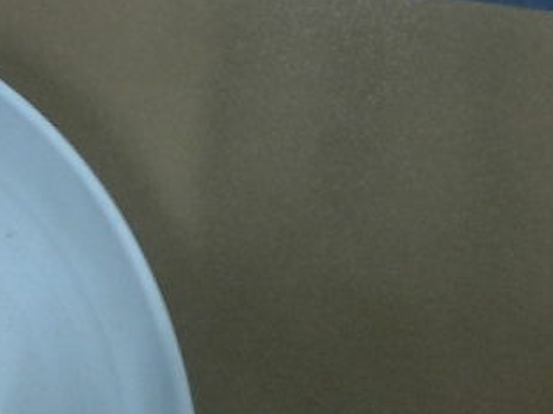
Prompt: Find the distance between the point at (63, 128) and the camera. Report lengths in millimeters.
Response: 200

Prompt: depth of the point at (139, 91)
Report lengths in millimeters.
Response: 202

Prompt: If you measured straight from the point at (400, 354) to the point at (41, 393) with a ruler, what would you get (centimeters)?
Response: 8.2

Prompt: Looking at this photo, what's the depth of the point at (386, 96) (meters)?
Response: 0.203

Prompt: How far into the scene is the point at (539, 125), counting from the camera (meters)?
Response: 0.202

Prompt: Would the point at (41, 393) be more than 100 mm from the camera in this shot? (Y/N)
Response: Y.

